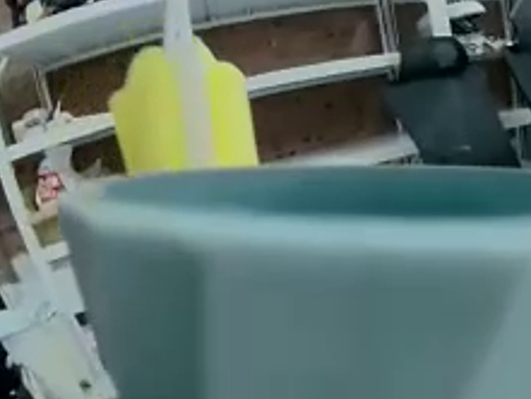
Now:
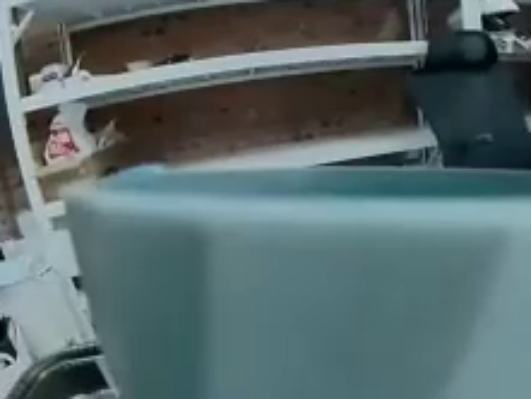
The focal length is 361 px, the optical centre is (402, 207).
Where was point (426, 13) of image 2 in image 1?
[396, 22]
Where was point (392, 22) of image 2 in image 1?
[363, 33]
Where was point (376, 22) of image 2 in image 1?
[346, 33]
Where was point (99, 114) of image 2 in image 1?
[84, 152]
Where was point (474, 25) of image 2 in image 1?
[444, 31]
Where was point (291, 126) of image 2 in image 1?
[274, 144]
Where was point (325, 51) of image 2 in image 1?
[301, 72]
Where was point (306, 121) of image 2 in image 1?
[287, 138]
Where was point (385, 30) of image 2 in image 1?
[356, 40]
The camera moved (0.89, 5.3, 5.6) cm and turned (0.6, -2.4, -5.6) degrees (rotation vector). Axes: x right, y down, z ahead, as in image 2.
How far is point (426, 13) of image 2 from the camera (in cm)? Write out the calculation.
In image 1: (396, 22)
Lens distortion: too large to triangulate
Estimated depth ≈ 208.6 cm
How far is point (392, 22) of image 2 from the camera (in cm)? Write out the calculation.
In image 1: (363, 33)
Lens distortion: too large to triangulate
Estimated depth ≈ 206.1 cm
